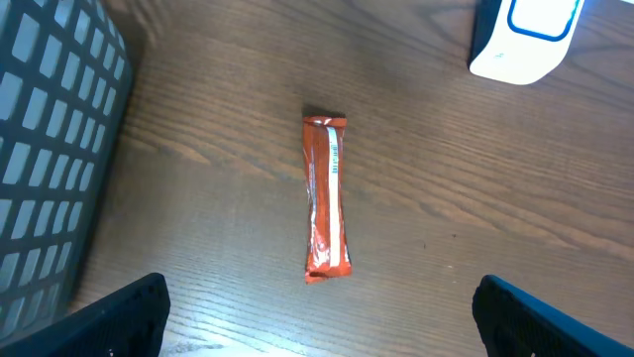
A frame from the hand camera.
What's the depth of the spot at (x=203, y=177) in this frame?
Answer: roughly 35.2cm
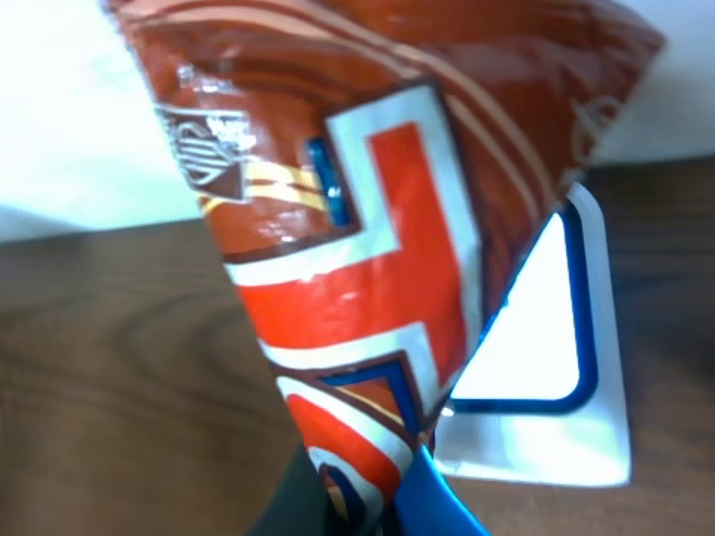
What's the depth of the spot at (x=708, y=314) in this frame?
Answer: roughly 22.8cm
